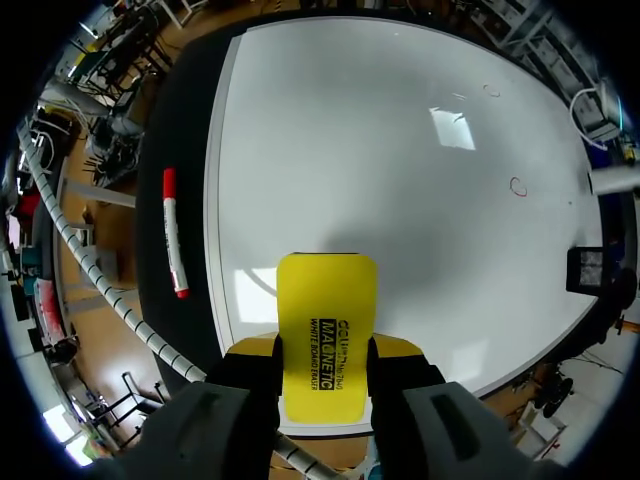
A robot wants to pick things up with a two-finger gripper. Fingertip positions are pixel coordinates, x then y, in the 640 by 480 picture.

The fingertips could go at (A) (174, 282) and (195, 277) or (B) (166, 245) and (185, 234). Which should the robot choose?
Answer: B

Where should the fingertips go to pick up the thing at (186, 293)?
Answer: [[163, 234], [185, 226]]

